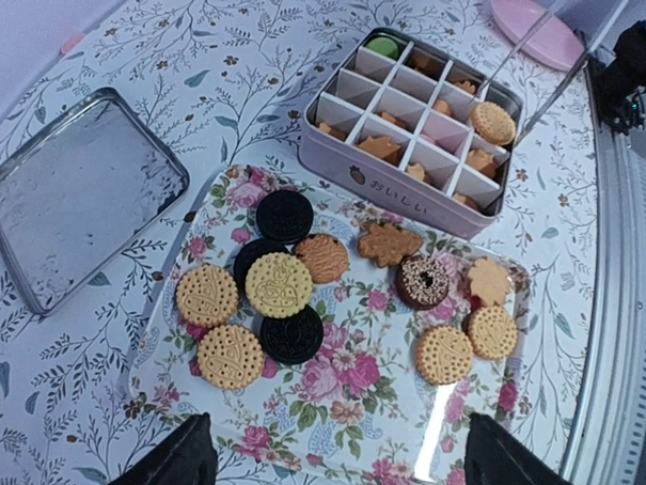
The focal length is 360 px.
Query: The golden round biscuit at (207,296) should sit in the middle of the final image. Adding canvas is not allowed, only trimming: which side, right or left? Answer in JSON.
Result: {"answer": "right"}
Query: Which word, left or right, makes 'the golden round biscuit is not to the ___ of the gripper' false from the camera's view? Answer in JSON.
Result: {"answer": "left"}
